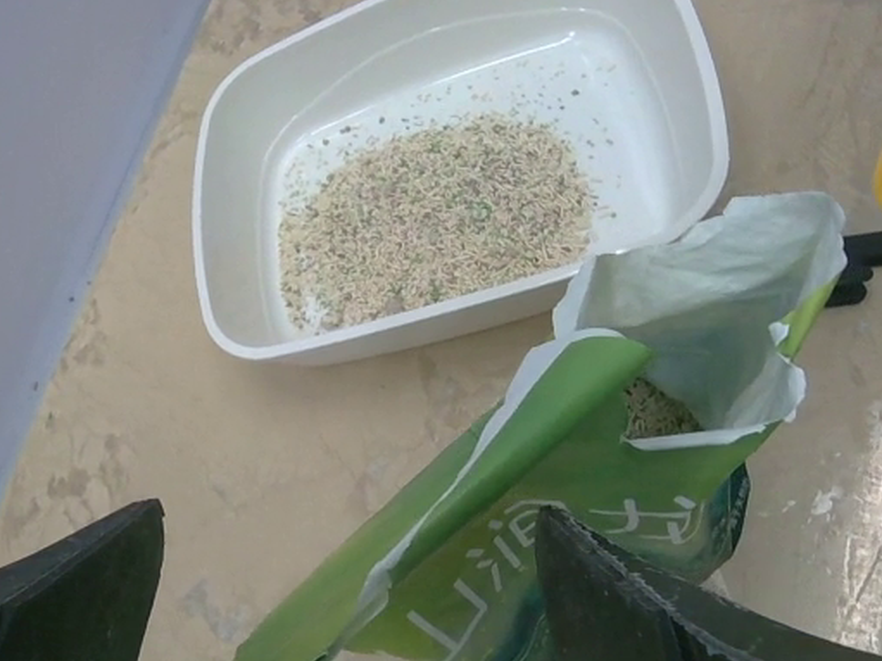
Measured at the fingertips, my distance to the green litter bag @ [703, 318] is 15.7 cm.
